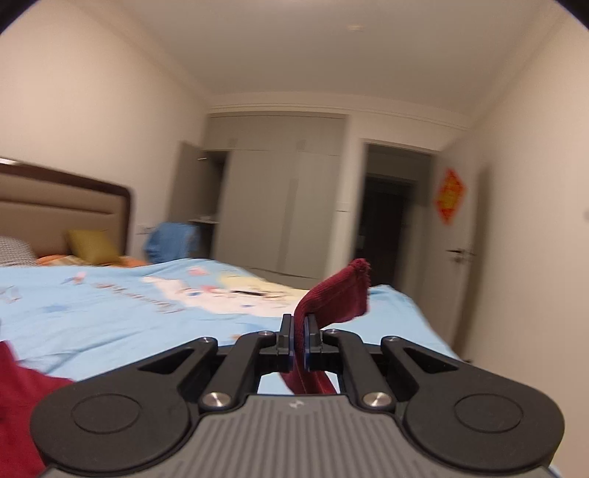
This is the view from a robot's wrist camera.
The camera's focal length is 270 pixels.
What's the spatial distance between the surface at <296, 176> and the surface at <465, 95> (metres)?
2.05 meters.
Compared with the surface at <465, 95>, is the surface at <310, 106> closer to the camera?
No.
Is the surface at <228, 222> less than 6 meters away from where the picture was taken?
Yes.
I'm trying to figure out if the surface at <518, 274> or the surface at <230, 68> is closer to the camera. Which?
The surface at <518, 274>.
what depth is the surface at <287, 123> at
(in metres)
2.82 meters.
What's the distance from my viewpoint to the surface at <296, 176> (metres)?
2.80 meters.
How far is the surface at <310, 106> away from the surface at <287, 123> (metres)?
0.33 meters.
